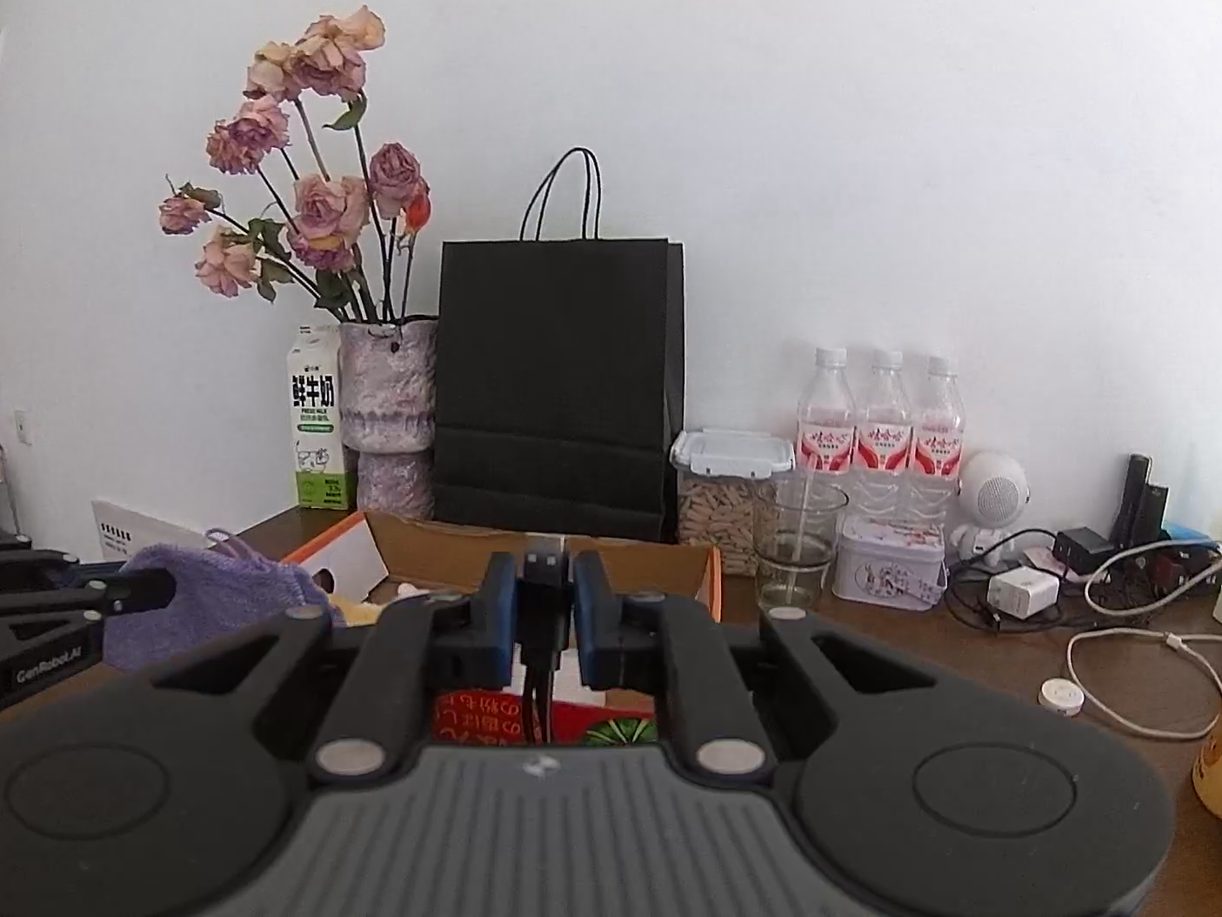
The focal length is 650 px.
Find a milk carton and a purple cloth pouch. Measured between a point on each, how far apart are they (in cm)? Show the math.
Milk carton: at (322, 467), depth ≈ 78.7 cm
Purple cloth pouch: at (230, 585), depth ≈ 24.5 cm
Difference across the image ≈ 14.8 cm
Depth difference = 78.7 − 24.5 = 54.2 cm
Straight-line distance = √(difference across the image² + depth difference²) = √(14.8² + 54.2²) = 56.2 cm
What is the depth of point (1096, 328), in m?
0.521
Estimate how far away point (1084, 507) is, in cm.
55.5
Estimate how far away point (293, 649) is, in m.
0.077
